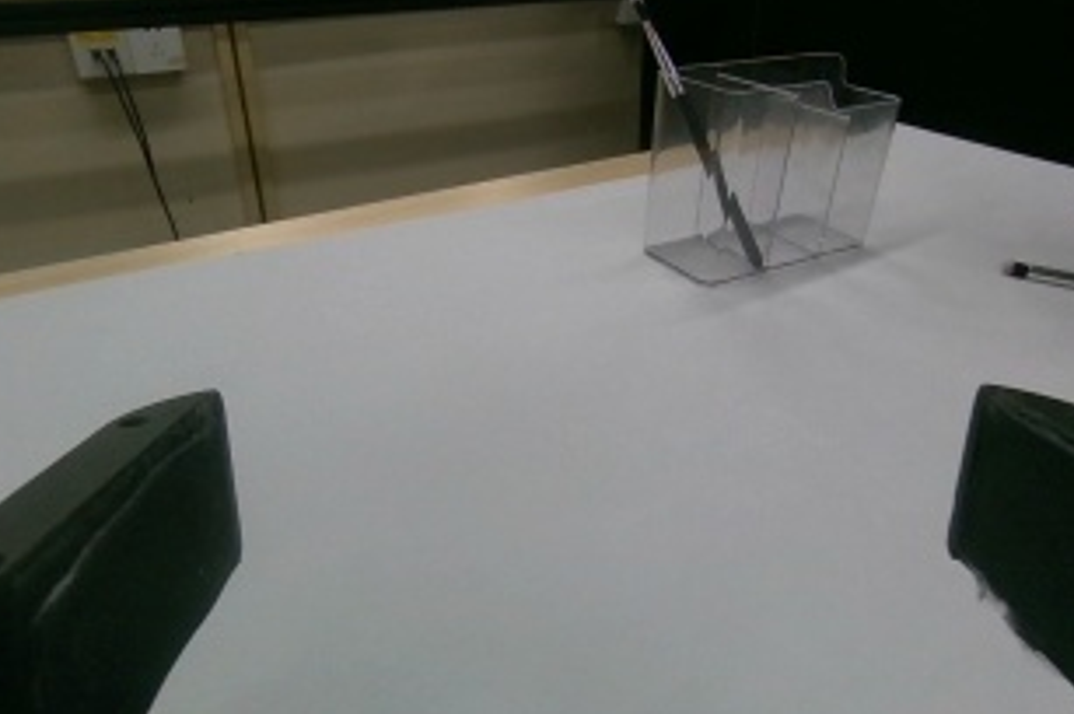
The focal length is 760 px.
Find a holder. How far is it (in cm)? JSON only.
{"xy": [799, 127], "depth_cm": 37.5}
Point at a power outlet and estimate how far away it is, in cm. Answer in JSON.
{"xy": [148, 47], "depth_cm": 127.6}
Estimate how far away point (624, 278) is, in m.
0.408
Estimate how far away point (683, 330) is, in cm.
36.2
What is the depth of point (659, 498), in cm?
26.1
